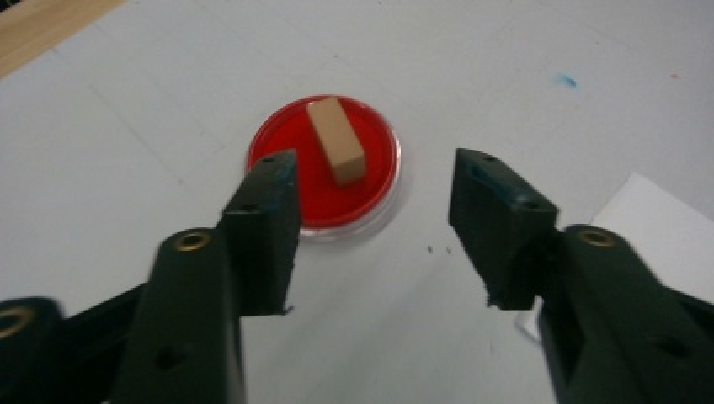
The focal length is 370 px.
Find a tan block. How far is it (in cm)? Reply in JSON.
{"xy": [337, 138], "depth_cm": 16.1}
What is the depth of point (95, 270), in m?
0.183
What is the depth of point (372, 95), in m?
0.215
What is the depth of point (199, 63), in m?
0.233
